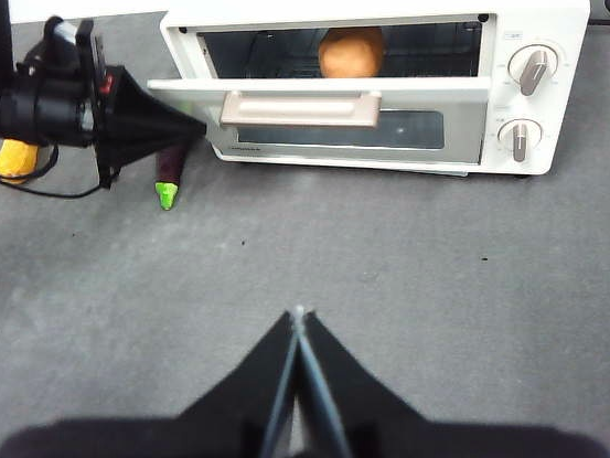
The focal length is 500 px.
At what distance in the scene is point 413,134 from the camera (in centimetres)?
49.4

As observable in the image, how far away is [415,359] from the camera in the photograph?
42.6cm

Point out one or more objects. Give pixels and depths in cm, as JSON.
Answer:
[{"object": "cream TOSHIBA oven", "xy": [536, 31], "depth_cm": 38.1}, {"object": "dark purple eggplant", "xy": [169, 172], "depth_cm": 59.7}, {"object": "orange-brown potato", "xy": [351, 53], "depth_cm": 44.7}, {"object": "small yellow-orange lumpy fruit", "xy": [14, 159], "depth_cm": 64.9}]

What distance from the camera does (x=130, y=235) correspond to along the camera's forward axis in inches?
22.60

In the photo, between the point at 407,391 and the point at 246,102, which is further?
the point at 246,102

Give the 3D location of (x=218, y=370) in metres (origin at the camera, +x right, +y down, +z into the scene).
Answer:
(-0.078, 0.128, 0.451)

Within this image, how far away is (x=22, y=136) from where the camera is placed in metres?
0.414

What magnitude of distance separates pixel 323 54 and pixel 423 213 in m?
0.190

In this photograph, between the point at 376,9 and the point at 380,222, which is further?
the point at 380,222

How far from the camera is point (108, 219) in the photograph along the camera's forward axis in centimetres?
59.7

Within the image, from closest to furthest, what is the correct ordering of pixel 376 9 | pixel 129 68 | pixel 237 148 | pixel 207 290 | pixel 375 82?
pixel 376 9 → pixel 375 82 → pixel 207 290 → pixel 237 148 → pixel 129 68

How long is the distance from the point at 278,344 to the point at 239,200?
481 mm

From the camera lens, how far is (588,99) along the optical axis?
58.3cm

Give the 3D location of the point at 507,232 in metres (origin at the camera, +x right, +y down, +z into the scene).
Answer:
(0.199, 0.003, 0.489)

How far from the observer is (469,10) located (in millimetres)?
381

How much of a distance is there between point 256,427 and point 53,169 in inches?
27.43

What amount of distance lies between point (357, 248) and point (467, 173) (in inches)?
5.48

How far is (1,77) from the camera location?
39.1 centimetres
